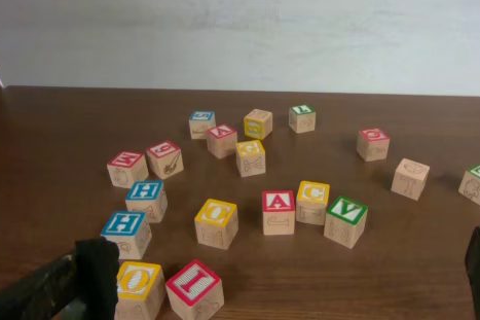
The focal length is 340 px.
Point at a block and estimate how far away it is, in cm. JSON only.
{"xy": [216, 218], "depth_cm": 29.9}
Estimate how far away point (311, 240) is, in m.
0.319
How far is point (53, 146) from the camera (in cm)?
45.6
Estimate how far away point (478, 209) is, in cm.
35.7
